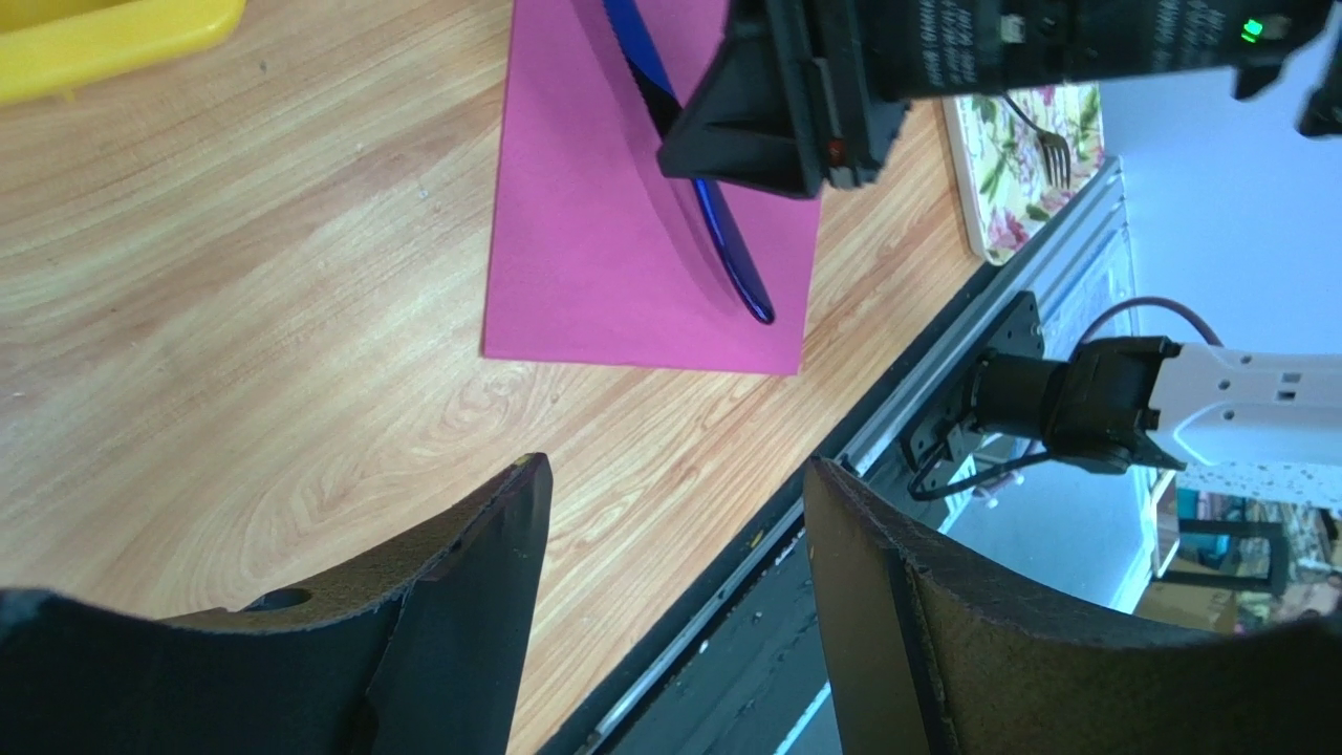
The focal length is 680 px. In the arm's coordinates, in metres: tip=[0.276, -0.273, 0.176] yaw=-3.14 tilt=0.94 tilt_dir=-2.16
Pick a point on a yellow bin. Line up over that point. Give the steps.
Yellow bin: pixel (71, 40)
Where the gripper would land: (433, 384)
Offset right in the picture ≈ -0.100 m
Offset up in the picture ≈ 0.095 m
Picture right, in the arm's axes = (cos(yaw), sin(yaw)) = (cos(-3.14), sin(-3.14)) = (-1.000, -0.002)
Picture up, in the arm's axes = (-sin(yaw), cos(yaw)) = (0.002, -1.000)
Move = offset right × picture right + offset up × picture up = -0.100 × (-1.000, -0.002) + 0.095 × (0.002, -1.000) = (0.100, -0.095) m
Target = tip + move = (0.276, -0.273) + (0.100, -0.095) = (0.376, -0.368) m
Length of the move = √(0.100² + (-0.095)²) = 0.138 m
Lined up before moving (within 0.02 m)? 0.138 ≥ 0.02, so no
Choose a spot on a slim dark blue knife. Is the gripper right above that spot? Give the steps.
Slim dark blue knife: pixel (719, 229)
Where the gripper would land: (433, 384)
Offset right in the picture ≈ 0.138 m
Offset up in the picture ≈ 0.070 m
Picture right, in the arm's axes = (cos(yaw), sin(yaw)) = (cos(-3.14), sin(-3.14)) = (-1.000, -0.002)
Picture up, in the arm's axes = (-sin(yaw), cos(yaw)) = (0.002, -1.000)
Move = offset right × picture right + offset up × picture up = 0.138 × (-1.000, -0.002) + 0.070 × (0.002, -1.000) = (-0.138, -0.070) m
Target = tip + move = (0.276, -0.273) + (-0.138, -0.070) = (0.138, -0.343) m
Length of the move = √((-0.138)² + (-0.070)²) = 0.155 m
Lined up (within 0.02 m)? 0.155 ≥ 0.02, so no
